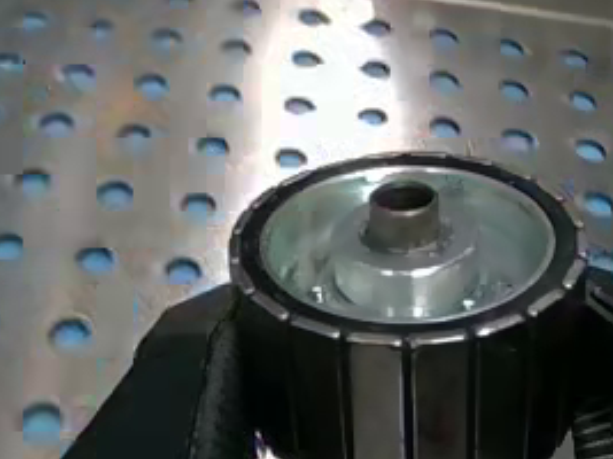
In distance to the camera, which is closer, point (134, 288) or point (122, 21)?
point (134, 288)

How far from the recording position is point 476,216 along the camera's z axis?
9.5 centimetres

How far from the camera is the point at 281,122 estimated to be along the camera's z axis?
0.190m

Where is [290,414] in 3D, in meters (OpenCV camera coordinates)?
(-0.001, 0.018, 0.087)

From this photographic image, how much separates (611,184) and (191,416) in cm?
13.9

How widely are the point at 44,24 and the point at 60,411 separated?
0.095 m

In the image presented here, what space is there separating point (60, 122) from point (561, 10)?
12.6cm

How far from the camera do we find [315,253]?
0.092 metres

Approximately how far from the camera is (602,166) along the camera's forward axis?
191 millimetres

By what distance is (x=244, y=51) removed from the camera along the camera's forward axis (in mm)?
203

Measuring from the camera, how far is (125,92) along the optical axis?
19.0 cm

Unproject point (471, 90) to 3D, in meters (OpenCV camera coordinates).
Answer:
(0.038, -0.032, 0.202)

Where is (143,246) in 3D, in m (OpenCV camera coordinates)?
(-0.030, 0.003, 0.167)

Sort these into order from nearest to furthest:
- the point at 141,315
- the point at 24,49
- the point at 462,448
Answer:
the point at 462,448, the point at 141,315, the point at 24,49

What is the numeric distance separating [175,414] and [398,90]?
13.9 cm

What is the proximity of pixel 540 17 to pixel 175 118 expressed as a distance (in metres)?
0.098

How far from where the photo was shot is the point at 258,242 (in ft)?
0.302

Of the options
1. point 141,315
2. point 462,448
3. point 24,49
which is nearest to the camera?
point 462,448

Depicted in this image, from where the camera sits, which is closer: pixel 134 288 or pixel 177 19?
pixel 134 288

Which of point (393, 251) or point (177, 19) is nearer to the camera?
point (393, 251)

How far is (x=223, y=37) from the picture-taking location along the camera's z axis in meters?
0.204

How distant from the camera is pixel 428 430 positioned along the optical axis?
8.2 cm
